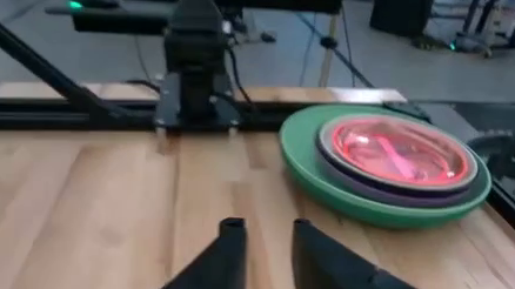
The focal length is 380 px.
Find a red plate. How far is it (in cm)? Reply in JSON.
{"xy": [395, 148], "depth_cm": 47.2}
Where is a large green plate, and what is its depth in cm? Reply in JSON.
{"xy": [380, 209], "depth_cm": 38.0}
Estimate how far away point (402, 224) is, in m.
0.395
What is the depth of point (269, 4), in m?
0.955
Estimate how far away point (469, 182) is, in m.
0.413
